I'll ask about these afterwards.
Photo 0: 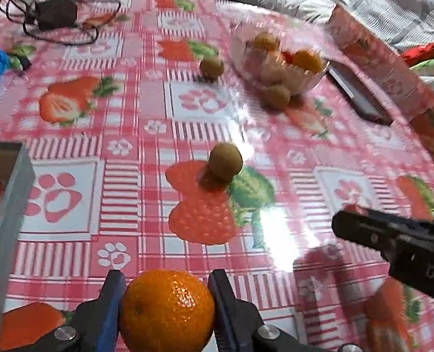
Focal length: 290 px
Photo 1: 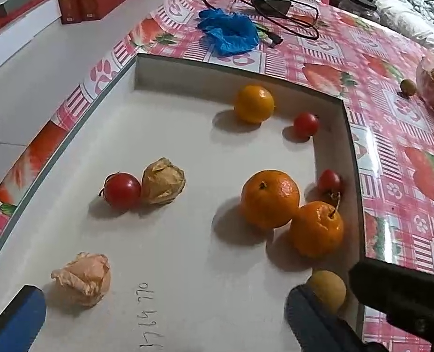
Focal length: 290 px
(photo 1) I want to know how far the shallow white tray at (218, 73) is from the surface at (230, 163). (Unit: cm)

9.6 centimetres

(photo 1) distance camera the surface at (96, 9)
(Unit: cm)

174.6 centimetres

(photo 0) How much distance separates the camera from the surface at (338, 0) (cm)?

171.5 centimetres

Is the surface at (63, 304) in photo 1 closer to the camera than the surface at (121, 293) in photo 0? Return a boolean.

false

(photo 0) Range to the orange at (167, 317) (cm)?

8.0 centimetres

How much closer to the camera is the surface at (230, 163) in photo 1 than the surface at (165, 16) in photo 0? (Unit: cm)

22.7 centimetres

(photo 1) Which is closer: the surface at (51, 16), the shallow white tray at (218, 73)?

the shallow white tray at (218, 73)

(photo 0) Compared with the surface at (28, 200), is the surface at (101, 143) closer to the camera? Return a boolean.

false

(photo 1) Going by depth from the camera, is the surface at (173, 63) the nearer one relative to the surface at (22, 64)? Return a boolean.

true

